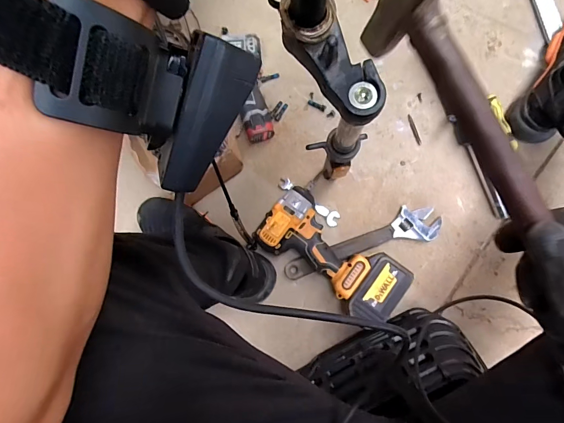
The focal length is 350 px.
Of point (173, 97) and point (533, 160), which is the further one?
point (533, 160)

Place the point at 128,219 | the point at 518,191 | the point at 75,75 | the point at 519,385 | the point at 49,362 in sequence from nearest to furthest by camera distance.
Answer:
the point at 75,75 < the point at 49,362 < the point at 518,191 < the point at 519,385 < the point at 128,219

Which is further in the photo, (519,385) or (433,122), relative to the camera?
(433,122)

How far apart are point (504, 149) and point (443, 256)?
0.47 m

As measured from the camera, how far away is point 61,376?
14.1 centimetres

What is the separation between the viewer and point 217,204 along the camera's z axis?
0.67 metres

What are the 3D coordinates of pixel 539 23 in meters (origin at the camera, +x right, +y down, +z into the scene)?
(0.498, -0.364, 0.660)

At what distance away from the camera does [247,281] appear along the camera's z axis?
53.8 cm

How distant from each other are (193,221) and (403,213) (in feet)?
1.21

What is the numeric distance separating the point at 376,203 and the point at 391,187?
41 millimetres

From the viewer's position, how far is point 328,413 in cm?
30.4

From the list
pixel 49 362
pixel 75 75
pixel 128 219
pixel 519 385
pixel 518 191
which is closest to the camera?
pixel 75 75

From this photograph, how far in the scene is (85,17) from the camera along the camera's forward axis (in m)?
0.10

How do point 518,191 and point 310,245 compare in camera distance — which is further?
point 310,245

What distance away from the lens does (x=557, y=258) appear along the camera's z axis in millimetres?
192

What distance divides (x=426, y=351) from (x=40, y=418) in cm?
45.1

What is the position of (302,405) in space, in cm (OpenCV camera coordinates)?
(1.7, 15.9, 28.7)

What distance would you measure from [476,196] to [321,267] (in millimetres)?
315

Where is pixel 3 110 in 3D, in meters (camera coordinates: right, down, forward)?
(-0.077, -0.028, 0.100)

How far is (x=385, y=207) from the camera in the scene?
64.6 cm

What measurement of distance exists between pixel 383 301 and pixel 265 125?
14.29 inches

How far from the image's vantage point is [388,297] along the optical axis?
1.831ft

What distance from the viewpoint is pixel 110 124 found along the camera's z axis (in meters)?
0.12
